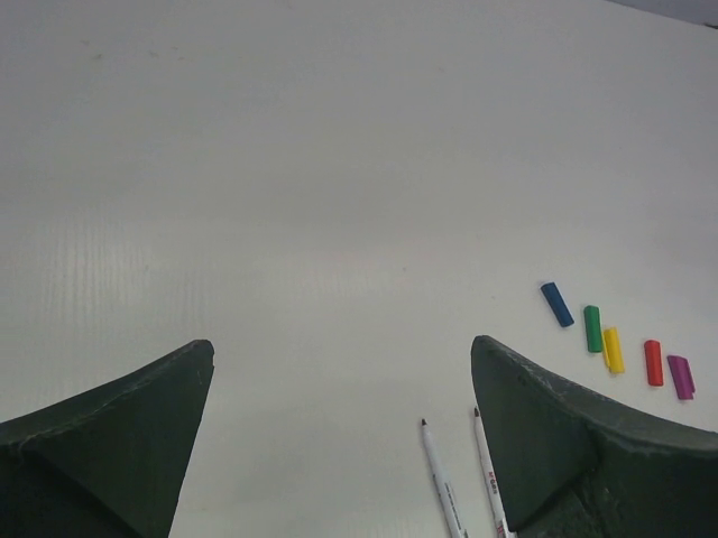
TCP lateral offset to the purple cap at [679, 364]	Right: 0.310 metres
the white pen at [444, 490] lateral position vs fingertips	Right: 0.064 metres
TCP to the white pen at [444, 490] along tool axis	0.010 metres
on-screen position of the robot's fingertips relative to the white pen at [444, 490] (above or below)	Above
